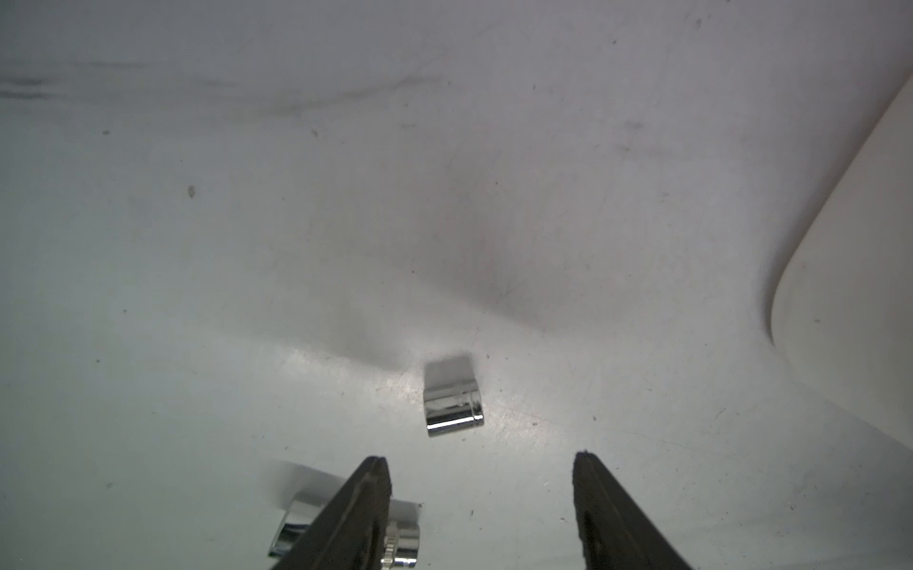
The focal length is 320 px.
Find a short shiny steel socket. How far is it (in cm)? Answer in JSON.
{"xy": [451, 402], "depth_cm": 12.2}
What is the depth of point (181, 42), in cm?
8.8
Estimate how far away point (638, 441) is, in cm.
15.2
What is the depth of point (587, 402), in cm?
14.2
